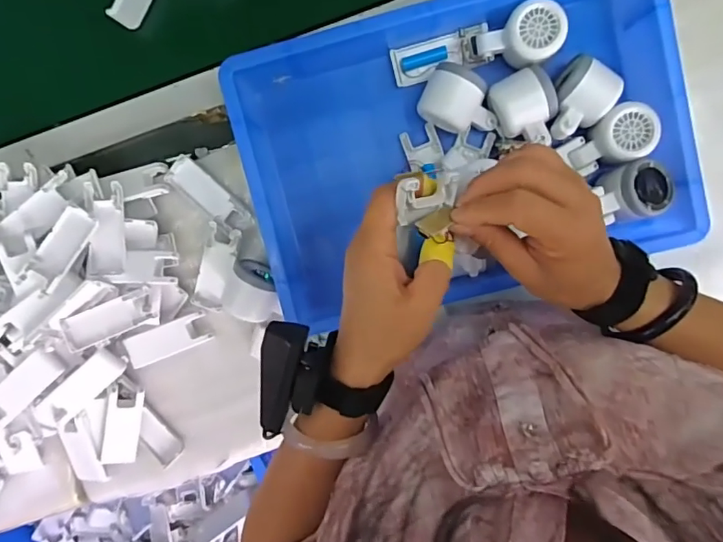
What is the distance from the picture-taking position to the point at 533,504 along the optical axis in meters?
0.252

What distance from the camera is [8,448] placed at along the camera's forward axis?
58.8cm

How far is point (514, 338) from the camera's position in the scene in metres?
0.371

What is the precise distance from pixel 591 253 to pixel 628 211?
0.234 m

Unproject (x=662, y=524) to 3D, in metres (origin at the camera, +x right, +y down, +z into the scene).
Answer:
(0.146, 0.123, 0.245)

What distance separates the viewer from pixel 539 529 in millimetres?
239

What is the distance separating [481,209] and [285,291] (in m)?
0.269

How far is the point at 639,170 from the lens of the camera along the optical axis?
49.5 cm

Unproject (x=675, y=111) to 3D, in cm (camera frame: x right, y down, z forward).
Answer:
(30.2, -15.4, 48.4)

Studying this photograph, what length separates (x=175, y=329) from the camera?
1.981ft

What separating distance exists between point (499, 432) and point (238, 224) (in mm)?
392

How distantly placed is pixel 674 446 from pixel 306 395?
0.698 feet

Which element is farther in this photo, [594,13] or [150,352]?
[150,352]

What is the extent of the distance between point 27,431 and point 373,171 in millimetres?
498

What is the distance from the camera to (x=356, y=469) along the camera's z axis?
34.3cm

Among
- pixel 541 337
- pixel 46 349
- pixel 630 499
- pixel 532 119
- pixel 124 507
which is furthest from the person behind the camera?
pixel 124 507

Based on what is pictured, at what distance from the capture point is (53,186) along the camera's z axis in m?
0.564

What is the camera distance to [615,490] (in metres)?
0.261

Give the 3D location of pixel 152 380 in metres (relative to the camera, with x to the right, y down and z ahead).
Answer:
(-0.254, 0.133, 0.611)

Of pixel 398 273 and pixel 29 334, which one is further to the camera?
pixel 29 334

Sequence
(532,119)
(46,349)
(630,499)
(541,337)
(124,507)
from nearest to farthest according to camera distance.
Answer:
(630,499) < (541,337) < (532,119) < (46,349) < (124,507)

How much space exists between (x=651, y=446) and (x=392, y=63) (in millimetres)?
434

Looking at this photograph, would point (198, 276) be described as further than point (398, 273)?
Yes
